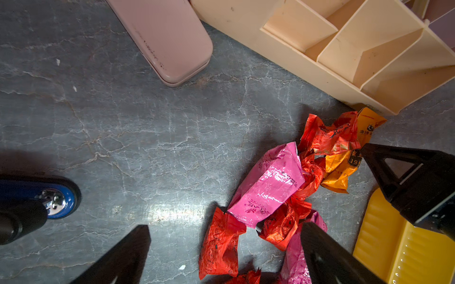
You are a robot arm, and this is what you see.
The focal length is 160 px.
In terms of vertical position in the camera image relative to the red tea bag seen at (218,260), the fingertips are further up.
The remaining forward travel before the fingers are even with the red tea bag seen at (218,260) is 5.3 cm.
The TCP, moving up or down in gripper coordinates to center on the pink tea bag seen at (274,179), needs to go 4.2 cm down.
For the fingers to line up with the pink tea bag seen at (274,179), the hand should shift 6.0 cm right.
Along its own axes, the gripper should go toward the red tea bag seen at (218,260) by 0.9 cm left and 13.0 cm down.
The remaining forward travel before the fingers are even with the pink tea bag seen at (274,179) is 9.3 cm.
